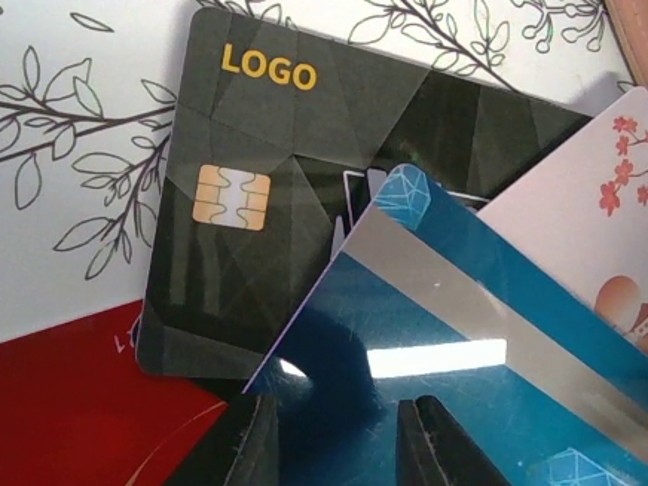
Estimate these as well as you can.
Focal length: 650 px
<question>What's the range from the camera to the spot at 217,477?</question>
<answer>It's about 0.071 m away.</answer>
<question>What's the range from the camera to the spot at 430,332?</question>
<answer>It's about 0.107 m away.</answer>
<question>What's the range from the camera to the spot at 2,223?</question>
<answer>It's about 0.085 m away.</answer>
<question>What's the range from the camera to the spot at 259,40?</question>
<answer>It's about 0.098 m away.</answer>
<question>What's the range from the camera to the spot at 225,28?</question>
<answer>It's about 0.095 m away.</answer>
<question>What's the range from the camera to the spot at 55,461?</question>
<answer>It's about 0.090 m away.</answer>
